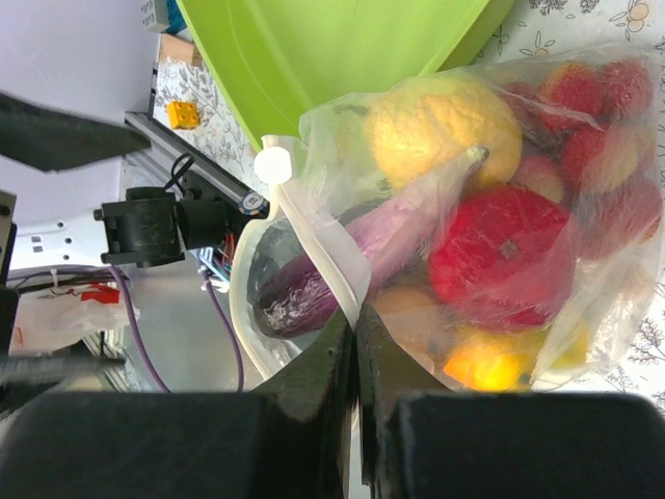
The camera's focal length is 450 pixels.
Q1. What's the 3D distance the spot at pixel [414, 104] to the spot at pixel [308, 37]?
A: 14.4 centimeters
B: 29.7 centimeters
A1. B

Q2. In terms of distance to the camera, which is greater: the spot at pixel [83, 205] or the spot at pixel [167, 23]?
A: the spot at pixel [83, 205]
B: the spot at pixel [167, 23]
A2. A

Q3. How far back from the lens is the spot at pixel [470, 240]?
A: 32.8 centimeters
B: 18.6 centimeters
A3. B

